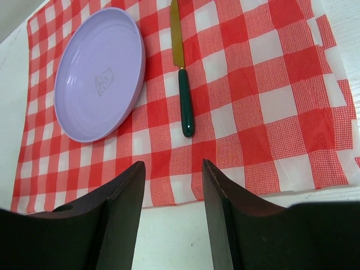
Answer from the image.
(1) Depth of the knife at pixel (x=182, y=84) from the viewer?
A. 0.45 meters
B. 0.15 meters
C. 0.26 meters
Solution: C
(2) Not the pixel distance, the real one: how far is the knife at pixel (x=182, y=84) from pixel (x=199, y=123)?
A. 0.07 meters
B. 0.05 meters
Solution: B
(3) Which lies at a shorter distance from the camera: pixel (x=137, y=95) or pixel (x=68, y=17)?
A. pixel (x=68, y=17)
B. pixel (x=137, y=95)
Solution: B
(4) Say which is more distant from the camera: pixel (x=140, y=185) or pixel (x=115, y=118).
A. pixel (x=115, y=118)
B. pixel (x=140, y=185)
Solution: A
